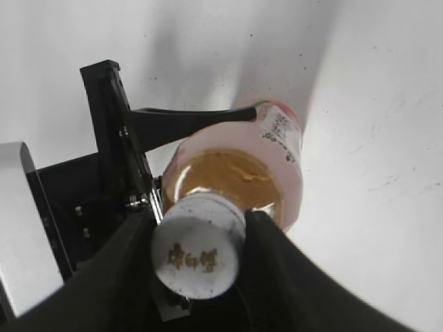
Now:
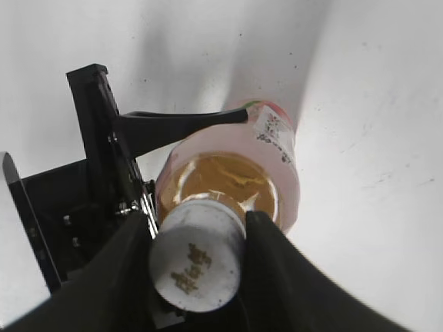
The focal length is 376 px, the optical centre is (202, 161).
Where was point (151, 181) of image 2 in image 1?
[160, 177]
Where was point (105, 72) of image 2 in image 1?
[118, 69]
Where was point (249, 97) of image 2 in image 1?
[259, 96]
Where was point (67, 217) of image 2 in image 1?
[78, 208]
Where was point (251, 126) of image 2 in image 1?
[258, 125]
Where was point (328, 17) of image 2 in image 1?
[338, 19]
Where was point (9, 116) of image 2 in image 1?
[22, 110]
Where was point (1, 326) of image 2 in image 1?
[15, 312]
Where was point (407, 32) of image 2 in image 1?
[417, 36]
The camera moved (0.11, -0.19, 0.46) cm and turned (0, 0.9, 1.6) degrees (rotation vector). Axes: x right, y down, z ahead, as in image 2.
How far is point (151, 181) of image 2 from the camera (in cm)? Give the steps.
Match in image 1: (160, 177)
Lens distortion: small
With the camera's turn undone = (160, 177) rotated by (0, -0.9, -1.6) degrees = (154, 178)
Shift in x = 154 − 151 = 3 px, too small to triangulate
Estimated depth ≈ 24.1 cm
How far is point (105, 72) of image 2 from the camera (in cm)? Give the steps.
Match in image 1: (118, 69)
Lens distortion: small
With the camera's turn undone = (118, 69) rotated by (0, -0.9, -1.6) degrees = (109, 71)
Shift in x = 109 − 105 = 4 px, too small to triangulate
Estimated depth ≈ 21.7 cm
